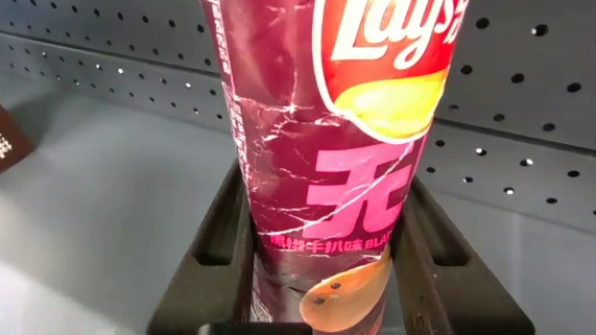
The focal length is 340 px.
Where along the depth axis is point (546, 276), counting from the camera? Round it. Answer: Approximately 20 cm
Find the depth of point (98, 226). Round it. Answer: Approximately 25 cm
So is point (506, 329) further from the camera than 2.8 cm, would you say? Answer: Yes
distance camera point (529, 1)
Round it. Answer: Approximately 15 cm
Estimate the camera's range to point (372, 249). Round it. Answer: Approximately 9 cm
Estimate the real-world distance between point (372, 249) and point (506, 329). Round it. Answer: Approximately 3 cm
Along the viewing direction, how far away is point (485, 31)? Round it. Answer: Approximately 17 cm
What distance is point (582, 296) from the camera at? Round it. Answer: Approximately 19 cm
